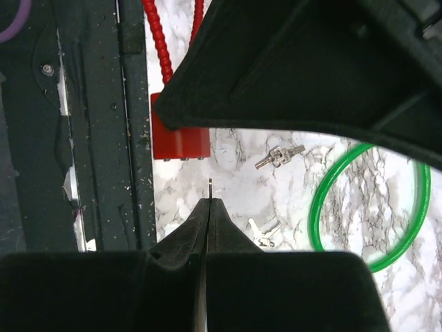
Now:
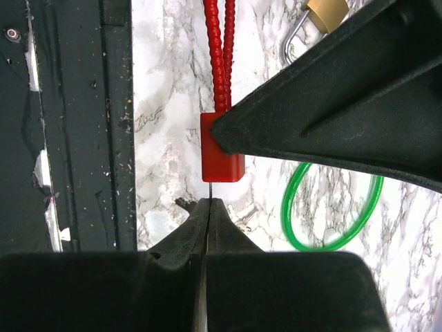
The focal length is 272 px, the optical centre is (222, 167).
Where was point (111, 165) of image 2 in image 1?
[132, 180]
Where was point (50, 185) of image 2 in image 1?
[77, 198]
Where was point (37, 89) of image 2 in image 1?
[66, 114]
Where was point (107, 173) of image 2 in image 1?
[128, 188]
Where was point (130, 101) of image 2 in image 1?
[148, 119]
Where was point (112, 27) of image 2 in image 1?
[131, 55]
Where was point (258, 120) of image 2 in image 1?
moved
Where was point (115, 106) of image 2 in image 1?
[135, 125]
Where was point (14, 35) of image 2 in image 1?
[48, 70]
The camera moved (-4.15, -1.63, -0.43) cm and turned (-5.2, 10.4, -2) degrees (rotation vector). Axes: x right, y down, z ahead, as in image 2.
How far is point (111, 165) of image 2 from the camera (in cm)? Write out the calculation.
Match in image 1: (132, 180)
Lens distortion: small
Without the rotation = (132, 180) rotated by (5.2, -10.4, 2) degrees = (73, 151)
Shift in x = 73 - 111 = -38 px
Pixels from centre = 73 - 222 = -149 px
Depth = (focal length · move right - pixels from centre · move ahead) / shift = (272 · (-4.15) - (-149) · (-0.43)) / (-38) = (-1128.8 - 64.07) / (-38) = -1192.87 / (-38) = 31.4 cm
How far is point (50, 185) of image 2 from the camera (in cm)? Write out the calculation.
Match in image 1: (77, 198)
Lens distortion: small
Without the rotation = (77, 198) rotated by (5.2, -10.4, 2) degrees = (6, 169)
Shift in x = 6 - 50 = -44 px
Pixels from centre = 6 - 222 = -216 px
Depth = (focal length · move right - pixels from centre · move ahead) / shift = (272 · (-4.15) - (-216) · (-0.43)) / (-44) = (-1128.8 - 92.88) / (-44) = -1221.68 / (-44) = 27.8 cm
